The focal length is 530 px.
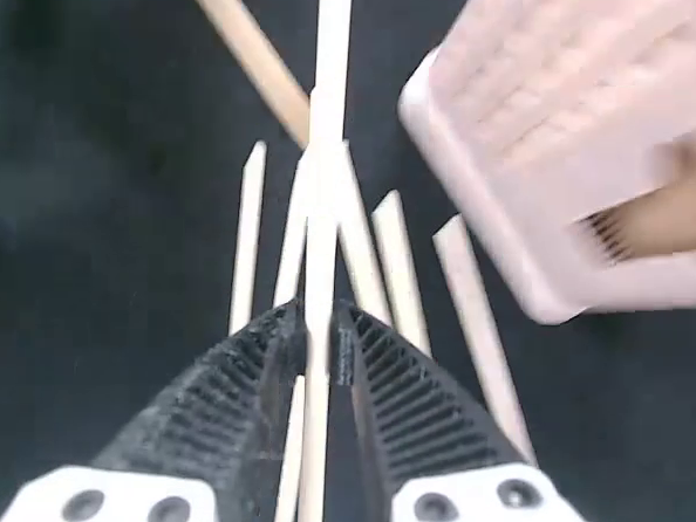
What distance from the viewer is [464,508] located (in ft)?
0.241

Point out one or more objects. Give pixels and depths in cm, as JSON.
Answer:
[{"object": "basket", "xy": [565, 149], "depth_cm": 18.2}]

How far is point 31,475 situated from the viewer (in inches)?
8.46

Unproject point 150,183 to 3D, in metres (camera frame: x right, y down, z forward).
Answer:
(-0.088, -0.035, 0.236)

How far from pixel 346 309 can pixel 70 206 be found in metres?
0.159

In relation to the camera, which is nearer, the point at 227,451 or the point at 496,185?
the point at 227,451

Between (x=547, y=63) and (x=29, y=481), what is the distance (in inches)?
9.70

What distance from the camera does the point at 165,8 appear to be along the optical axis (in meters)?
0.245

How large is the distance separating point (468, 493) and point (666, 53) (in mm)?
120

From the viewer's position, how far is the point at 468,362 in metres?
0.254

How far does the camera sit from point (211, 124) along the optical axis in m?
0.244

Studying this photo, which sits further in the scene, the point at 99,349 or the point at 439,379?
the point at 99,349

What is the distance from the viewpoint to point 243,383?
0.100m

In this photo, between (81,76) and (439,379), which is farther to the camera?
(81,76)

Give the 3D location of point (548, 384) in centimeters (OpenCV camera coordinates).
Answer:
(9.7, 6.0, 26.0)

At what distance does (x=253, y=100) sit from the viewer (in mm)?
248

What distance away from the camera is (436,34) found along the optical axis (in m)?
0.267

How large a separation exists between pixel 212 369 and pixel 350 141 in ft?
0.571
